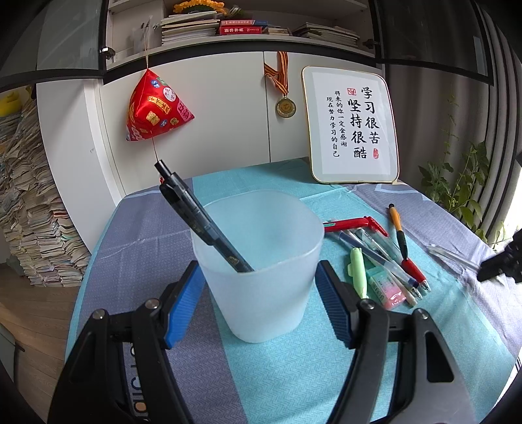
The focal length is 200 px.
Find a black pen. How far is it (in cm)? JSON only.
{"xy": [199, 219], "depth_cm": 10.6}
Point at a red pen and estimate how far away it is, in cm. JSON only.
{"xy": [352, 224], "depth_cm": 22.3}
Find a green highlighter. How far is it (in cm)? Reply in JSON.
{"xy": [357, 271], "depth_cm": 17.2}
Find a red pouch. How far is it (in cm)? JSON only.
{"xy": [157, 108], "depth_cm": 36.8}
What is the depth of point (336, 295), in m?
0.082
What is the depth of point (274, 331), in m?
0.125
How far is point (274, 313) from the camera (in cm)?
10.5
